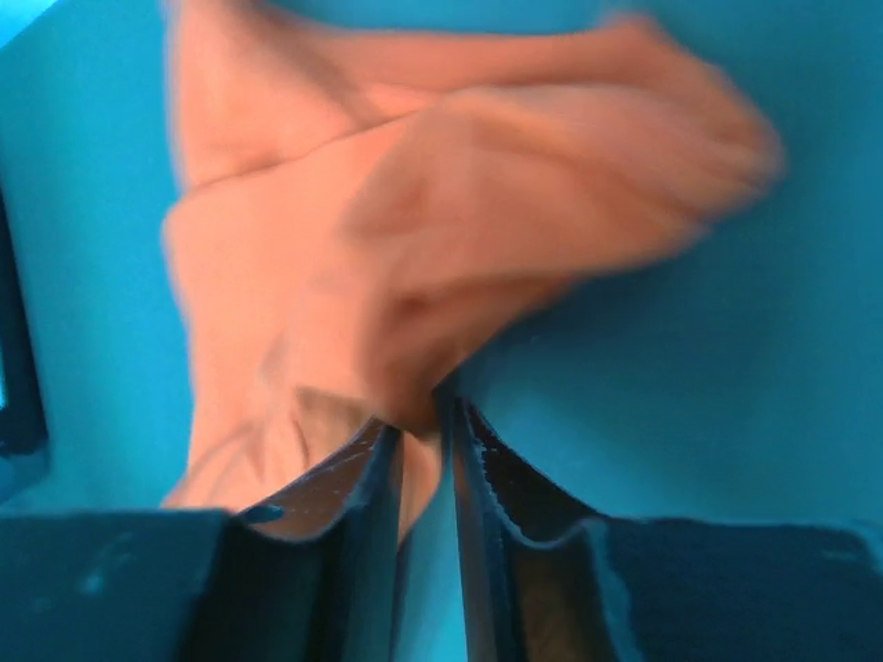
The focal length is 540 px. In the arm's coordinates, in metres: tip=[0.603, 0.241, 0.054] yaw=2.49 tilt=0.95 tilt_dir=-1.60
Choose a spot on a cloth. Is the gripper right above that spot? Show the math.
Cloth: at (400, 192)
Where the gripper would land: (477, 392)
Offset right in the image ≈ -0.017 m
Offset up in the image ≈ 0.060 m
Image right, in the arm's axes = (cos(yaw), sin(yaw)) = (cos(2.49), sin(2.49)) = (-0.795, 0.606)
Image up, in the arm's axes = (-sin(yaw), cos(yaw)) = (-0.606, -0.795)
Move = offset right * image right + offset up * image up = -0.017 * (-0.795, 0.606) + 0.060 * (-0.606, -0.795) = (-0.023, -0.058) m
New position = tip + move = (0.603, 0.241) + (-0.023, -0.058) = (0.580, 0.183) m
Length of the move = sqrt((-0.023)^2 + (-0.058)^2) = 0.062 m
Lined up (within 0.02 m)? 0.062 >= 0.02, so no
